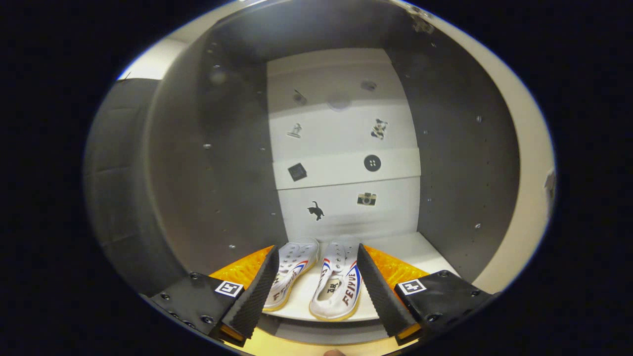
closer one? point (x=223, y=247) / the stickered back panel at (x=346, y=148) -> Point (x=223, y=247) is in front.
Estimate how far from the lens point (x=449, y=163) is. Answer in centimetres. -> It's about 20.5 cm away.
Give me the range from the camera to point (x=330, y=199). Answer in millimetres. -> I'd estimate 351 mm.
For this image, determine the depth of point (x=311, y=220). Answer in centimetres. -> Looks like 36.2 cm.
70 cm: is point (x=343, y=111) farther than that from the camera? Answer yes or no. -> No.
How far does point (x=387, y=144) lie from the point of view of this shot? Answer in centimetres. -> 32.3 cm, roughly.
